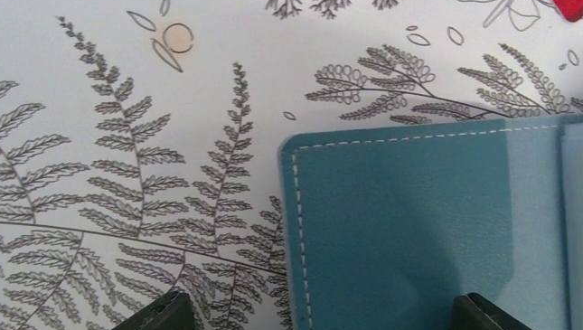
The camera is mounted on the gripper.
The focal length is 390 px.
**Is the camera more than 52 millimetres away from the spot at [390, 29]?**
Yes.

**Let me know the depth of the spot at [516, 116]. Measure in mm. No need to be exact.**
Looking through the camera, the spot at [516, 116] is about 102 millimetres away.

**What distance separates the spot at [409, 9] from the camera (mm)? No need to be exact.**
In this image, the depth of the spot at [409, 9] is roughly 101 millimetres.

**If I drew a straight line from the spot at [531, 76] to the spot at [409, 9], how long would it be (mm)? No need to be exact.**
A string stretched from the spot at [531, 76] to the spot at [409, 9] would measure 39 millimetres.

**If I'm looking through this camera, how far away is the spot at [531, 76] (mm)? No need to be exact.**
The depth at the spot at [531, 76] is 103 millimetres.

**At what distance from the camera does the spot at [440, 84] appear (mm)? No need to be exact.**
Measured from the camera, the spot at [440, 84] is 102 millimetres away.

